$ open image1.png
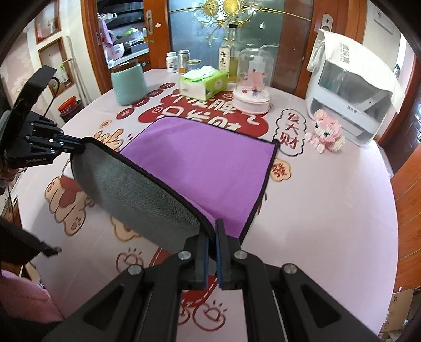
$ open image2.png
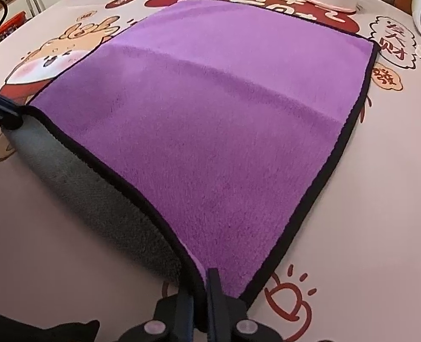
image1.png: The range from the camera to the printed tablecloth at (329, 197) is 24.5 cm.
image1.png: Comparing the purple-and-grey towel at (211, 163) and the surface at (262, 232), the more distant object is the purple-and-grey towel at (211, 163).
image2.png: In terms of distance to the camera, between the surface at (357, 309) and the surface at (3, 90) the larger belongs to the surface at (3, 90).
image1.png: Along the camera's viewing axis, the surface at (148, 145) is 30.8 cm out.
